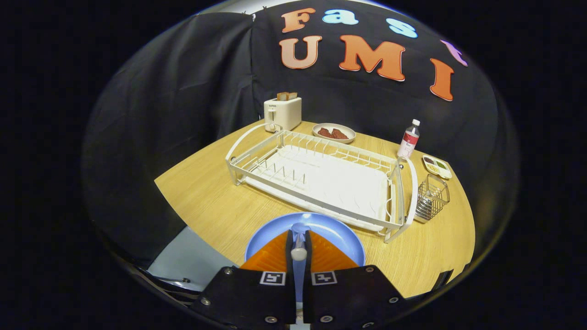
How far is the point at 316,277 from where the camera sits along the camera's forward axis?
6.2 cm

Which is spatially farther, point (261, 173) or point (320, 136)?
point (320, 136)

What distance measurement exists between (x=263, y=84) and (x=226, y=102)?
0.888 ft

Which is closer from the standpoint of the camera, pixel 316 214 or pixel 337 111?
pixel 316 214

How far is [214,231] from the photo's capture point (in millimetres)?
235

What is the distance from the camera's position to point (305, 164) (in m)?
0.422

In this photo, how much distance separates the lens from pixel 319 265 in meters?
0.080

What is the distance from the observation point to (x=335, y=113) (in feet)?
2.529

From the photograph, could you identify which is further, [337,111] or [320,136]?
[337,111]

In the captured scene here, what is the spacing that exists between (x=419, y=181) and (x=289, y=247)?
18.66 inches

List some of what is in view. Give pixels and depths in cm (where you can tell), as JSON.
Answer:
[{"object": "small bottle", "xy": [408, 139], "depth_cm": 42.0}, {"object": "small spoon", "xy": [299, 245], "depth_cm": 11.1}, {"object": "little condiment tray", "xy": [437, 166]}, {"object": "blue plate", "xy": [337, 233], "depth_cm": 23.6}, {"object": "wire basket", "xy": [432, 197]}, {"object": "white dish rack", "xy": [321, 178], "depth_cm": 36.8}]

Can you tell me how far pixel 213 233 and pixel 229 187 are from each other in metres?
0.142

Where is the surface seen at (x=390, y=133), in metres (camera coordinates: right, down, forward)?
(0.500, -0.234, 0.674)

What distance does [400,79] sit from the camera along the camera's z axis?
466 millimetres

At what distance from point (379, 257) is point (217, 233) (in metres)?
0.300

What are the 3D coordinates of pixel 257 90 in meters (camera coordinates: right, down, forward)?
(-0.259, -0.607, 0.824)

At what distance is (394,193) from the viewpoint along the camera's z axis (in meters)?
0.312

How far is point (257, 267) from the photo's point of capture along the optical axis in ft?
0.247
